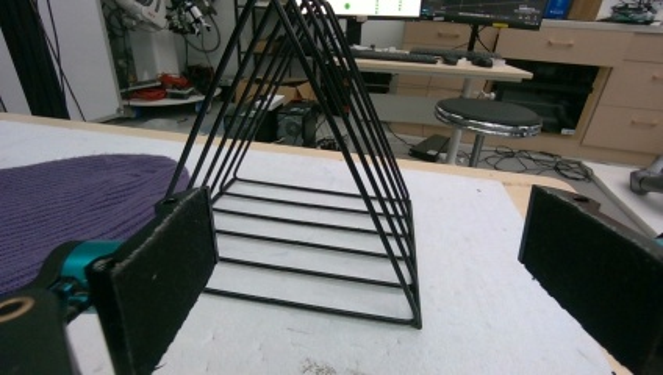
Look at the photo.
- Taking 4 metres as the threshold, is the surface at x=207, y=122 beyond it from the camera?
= No
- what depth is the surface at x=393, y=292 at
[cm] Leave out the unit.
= 23.6
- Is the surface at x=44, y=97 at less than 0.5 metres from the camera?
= No
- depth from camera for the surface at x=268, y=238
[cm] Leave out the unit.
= 28.1
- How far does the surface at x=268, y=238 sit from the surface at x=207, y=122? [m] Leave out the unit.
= 2.496
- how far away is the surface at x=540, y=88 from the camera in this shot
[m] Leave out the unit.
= 2.241
